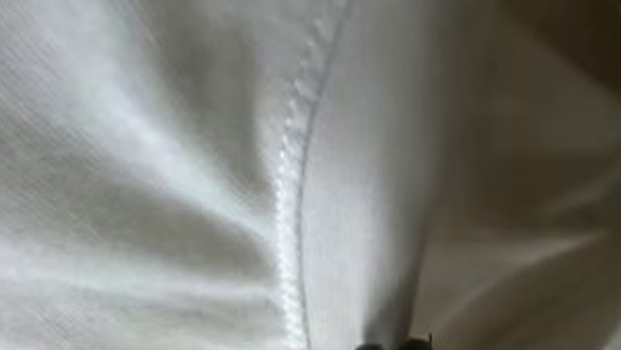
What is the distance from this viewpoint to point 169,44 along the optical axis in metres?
0.131

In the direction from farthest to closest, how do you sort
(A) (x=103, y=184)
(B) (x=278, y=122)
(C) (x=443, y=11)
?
(A) (x=103, y=184), (B) (x=278, y=122), (C) (x=443, y=11)

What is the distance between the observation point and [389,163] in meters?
0.117

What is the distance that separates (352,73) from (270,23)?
1.8cm

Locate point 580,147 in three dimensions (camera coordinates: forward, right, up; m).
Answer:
(0.120, 0.051, 0.005)

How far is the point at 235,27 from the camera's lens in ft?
0.412

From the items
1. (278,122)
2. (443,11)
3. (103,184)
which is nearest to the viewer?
(443,11)

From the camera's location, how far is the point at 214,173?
0.142m

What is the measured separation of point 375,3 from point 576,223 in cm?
5.8

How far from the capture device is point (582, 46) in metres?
0.111

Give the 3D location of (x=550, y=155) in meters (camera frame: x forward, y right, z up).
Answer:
(0.121, 0.045, 0.004)

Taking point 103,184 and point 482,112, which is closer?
point 482,112

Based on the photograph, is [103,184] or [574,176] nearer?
[574,176]

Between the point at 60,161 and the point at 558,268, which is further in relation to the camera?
the point at 60,161

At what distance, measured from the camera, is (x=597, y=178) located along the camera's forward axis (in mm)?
122

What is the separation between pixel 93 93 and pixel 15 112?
0.022m

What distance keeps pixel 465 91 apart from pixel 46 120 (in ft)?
0.300

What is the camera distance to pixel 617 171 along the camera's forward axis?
0.120 metres

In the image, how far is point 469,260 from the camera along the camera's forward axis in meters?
0.127

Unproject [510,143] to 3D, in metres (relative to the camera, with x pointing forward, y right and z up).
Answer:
(0.121, 0.038, 0.006)

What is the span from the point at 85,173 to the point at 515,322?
0.098 metres

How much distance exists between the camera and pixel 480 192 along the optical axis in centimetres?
12.5

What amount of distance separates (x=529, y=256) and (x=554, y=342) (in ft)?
0.055
